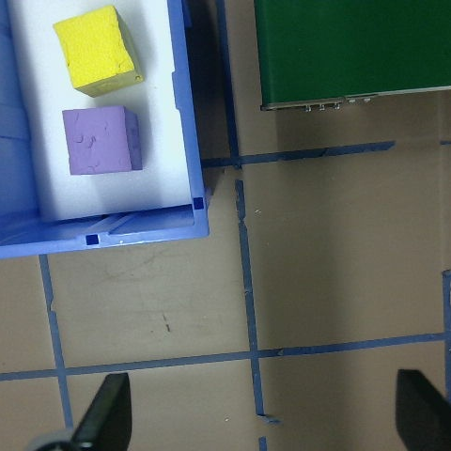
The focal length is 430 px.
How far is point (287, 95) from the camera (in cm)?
42.1
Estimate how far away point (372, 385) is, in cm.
54.2
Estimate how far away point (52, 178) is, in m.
0.47
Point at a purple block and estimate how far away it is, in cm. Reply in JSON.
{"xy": [103, 140], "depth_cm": 40.7}
